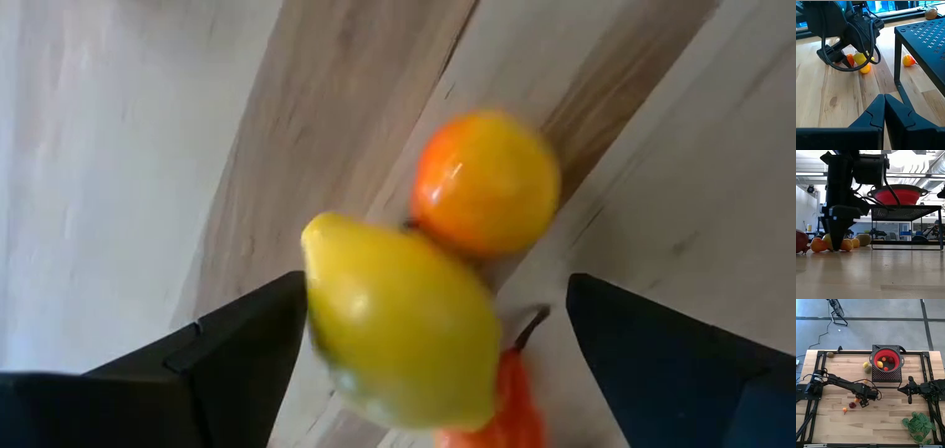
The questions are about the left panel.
[request] need width of the orange fruit at column 484, row 183
[reply] About 3.3 cm
[request] What distance is there between the yellow fruit at column 398, row 325 and the orange fruit at column 484, row 183?
[reply] About 3.5 cm
